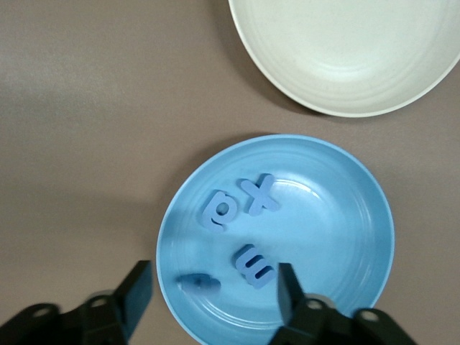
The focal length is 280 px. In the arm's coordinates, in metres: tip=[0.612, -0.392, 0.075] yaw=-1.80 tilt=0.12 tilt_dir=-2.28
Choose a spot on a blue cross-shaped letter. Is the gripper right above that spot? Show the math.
Blue cross-shaped letter: pixel (262, 200)
Where the gripper would land: (210, 236)
Offset right in the image ≈ 0.044 m
Offset up in the image ≈ 0.030 m
Image right, in the arm's axes = (cos(yaw), sin(yaw)) = (cos(-1.80), sin(-1.80)) = (-0.227, -0.974)
Image up, in the arm's axes = (-sin(yaw), cos(yaw)) = (0.974, -0.227)
Move = offset right × image right + offset up × image up = 0.044 × (-0.227, -0.974) + 0.030 × (0.974, -0.227) = (0.019, -0.050) m
New position = tip + move = (0.612, -0.392) + (0.019, -0.050) = (0.631, -0.442) m
Length of the move = √(0.019² + (-0.050)²) = 0.053 m
Lined up (within 0.02 m)? 0.053 ≥ 0.02, so no
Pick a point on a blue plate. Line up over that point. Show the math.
Blue plate: pixel (329, 226)
Where the gripper would land: (210, 236)
Offset right in the image ≈ 0.105 m
Offset up in the image ≈ 0.003 m
Image right, in the arm's axes = (cos(yaw), sin(yaw)) = (cos(-1.80), sin(-1.80)) = (-0.227, -0.974)
Image up, in the arm's axes = (-sin(yaw), cos(yaw)) = (0.974, -0.227)
Move = offset right × image right + offset up × image up = 0.105 × (-0.227, -0.974) + 0.003 × (0.974, -0.227) = (-0.021, -0.103) m
New position = tip + move = (0.612, -0.392) + (-0.021, -0.103) = (0.591, -0.495) m
Length of the move = √((-0.021)² + (-0.103)²) = 0.105 m
Lined up already (within 0.02 m)? 0.105 ≥ 0.02, so no
